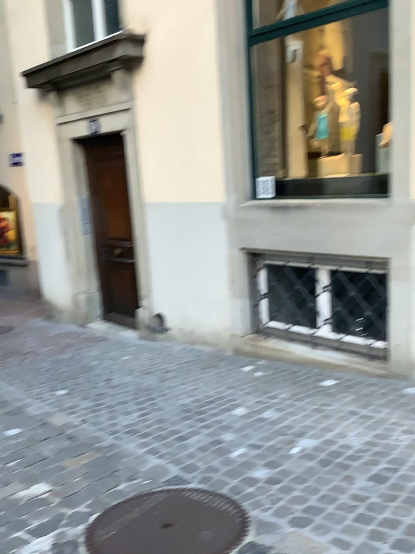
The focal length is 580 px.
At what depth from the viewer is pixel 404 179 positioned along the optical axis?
3798mm

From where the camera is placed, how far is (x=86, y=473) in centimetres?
325

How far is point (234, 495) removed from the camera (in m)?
2.85

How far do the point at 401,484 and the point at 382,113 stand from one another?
2455mm

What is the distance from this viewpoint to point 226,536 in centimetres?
250

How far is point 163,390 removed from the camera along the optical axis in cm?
461

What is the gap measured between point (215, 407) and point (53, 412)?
122cm

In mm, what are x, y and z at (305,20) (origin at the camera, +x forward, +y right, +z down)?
(4433, 747, -1941)

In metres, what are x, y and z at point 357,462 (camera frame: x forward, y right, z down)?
(2.99, 0.78, 0.96)

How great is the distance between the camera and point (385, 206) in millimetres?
3972

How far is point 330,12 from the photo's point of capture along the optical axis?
14.1ft

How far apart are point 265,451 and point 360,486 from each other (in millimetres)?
678

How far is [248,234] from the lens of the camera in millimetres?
4982

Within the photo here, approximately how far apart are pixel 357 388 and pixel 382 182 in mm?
1459

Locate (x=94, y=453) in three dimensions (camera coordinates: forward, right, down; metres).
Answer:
(3.50, -0.67, 1.06)

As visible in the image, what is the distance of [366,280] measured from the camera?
14.0ft
